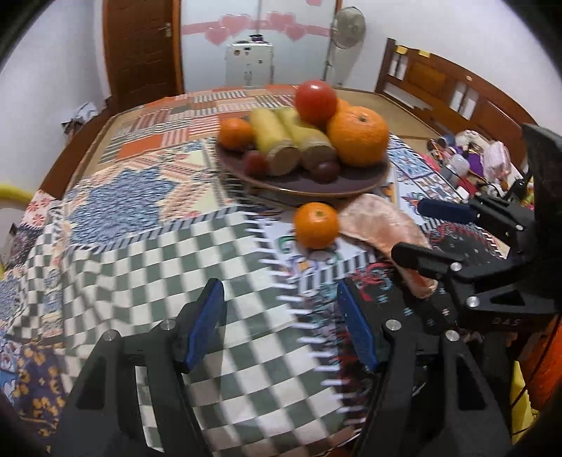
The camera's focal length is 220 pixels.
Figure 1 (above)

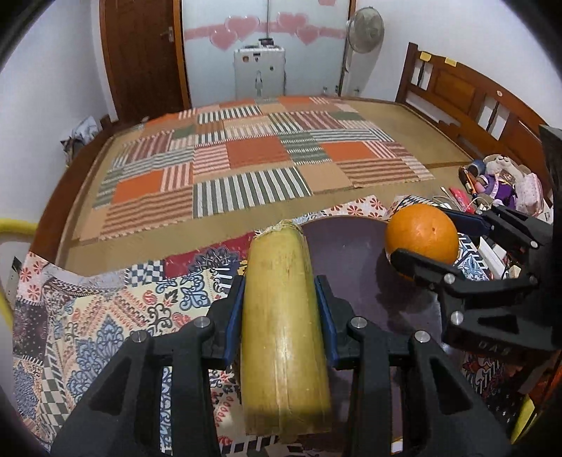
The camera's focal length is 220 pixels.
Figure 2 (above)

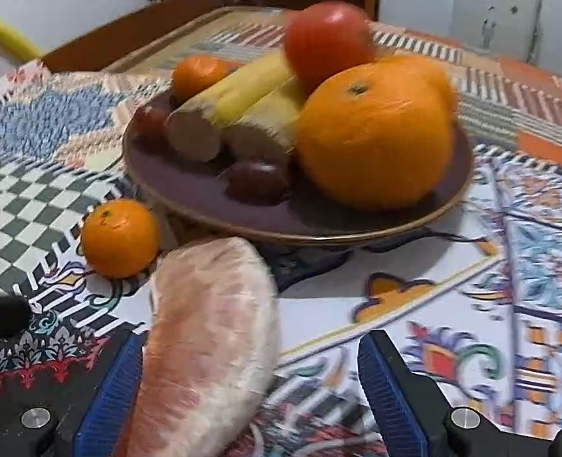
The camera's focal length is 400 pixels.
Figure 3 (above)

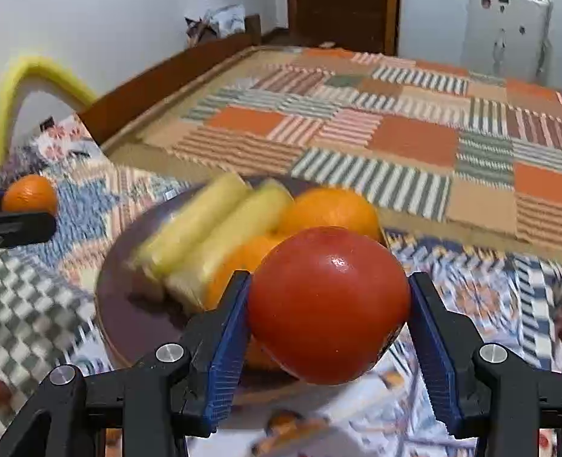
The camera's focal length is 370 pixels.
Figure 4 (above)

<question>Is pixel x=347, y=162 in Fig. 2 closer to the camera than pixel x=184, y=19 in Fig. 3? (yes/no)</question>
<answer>Yes</answer>
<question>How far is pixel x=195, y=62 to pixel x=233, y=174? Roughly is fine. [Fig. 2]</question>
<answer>~1.53 m</answer>
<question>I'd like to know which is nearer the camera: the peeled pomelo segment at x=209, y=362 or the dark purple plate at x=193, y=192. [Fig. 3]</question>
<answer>The peeled pomelo segment</answer>
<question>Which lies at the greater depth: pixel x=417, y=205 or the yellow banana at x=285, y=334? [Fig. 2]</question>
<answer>Pixel x=417, y=205</answer>
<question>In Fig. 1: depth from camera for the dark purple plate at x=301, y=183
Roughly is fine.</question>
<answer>~0.19 m</answer>
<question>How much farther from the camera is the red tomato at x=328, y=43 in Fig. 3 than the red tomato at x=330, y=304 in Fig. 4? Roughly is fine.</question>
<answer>0.09 m</answer>
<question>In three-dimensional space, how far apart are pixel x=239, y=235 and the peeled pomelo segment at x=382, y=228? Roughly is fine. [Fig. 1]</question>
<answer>~0.11 m</answer>
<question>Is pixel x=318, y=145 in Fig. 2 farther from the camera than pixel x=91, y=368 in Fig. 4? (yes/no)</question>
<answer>Yes</answer>
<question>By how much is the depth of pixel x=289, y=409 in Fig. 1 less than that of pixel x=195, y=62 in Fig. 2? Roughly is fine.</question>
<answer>1.21 m</answer>
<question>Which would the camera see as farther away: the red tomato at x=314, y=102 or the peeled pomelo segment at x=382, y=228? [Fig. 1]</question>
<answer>The red tomato</answer>
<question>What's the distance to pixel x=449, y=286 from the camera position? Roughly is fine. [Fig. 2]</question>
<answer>~0.09 m</answer>
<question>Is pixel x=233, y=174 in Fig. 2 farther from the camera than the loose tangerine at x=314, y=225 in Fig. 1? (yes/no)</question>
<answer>Yes</answer>
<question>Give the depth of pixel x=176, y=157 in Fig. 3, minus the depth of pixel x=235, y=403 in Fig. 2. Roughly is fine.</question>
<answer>0.10 m</answer>
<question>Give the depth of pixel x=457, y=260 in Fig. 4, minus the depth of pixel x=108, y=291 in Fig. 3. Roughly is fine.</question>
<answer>0.09 m</answer>
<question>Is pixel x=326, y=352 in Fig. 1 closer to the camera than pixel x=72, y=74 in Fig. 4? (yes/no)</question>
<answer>Yes</answer>
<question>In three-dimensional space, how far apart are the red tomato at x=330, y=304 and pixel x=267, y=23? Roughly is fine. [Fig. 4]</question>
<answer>~2.90 m</answer>
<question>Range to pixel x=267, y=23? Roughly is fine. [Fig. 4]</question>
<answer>~2.54 m</answer>
